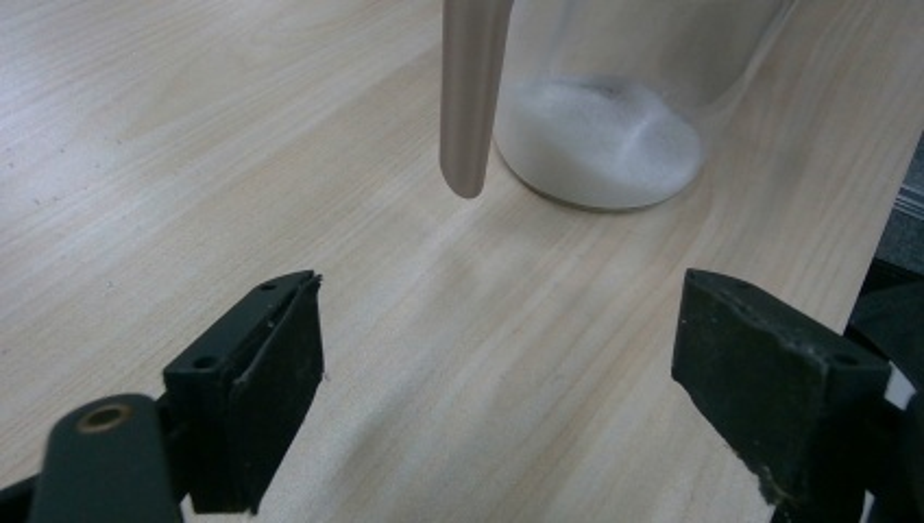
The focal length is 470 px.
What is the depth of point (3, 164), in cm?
17.7
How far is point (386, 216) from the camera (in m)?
0.166
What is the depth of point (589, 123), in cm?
14.5
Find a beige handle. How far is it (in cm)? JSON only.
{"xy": [463, 27], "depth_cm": 10.4}
